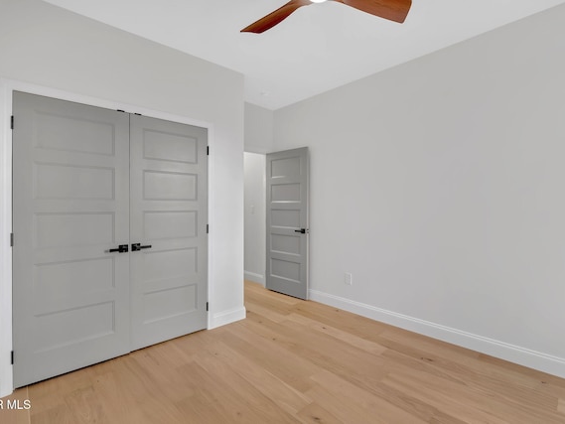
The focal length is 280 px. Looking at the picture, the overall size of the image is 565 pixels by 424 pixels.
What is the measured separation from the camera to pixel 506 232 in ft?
7.90

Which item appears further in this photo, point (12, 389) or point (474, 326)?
point (474, 326)

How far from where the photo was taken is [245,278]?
5215 mm

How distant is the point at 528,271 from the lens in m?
2.29

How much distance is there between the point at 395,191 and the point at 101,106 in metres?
3.00

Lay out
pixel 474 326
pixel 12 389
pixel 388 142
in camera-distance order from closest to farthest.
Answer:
pixel 12 389
pixel 474 326
pixel 388 142

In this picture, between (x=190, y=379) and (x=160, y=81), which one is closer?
(x=190, y=379)

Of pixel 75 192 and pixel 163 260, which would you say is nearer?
pixel 75 192

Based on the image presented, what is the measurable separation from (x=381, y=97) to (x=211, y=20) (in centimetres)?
200

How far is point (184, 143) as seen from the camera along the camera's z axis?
2.95m

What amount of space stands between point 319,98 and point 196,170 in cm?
207

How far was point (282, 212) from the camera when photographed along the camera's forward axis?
4380mm

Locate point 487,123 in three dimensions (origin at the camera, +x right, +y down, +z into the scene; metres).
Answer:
(1.89, -0.81, 2.50)

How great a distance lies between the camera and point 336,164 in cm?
377

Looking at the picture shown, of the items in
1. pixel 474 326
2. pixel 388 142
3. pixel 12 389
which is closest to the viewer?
pixel 12 389

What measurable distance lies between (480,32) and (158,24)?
9.48 feet

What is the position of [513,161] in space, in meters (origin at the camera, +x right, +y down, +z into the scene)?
(2.03, -0.44, 2.37)

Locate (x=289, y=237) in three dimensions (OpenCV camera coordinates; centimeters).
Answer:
(12, 39, 428)

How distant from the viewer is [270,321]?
331 centimetres

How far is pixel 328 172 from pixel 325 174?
0.06 metres

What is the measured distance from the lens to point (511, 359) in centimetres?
235

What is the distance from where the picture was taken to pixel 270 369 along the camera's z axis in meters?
2.31

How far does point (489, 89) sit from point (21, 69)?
3.82 meters
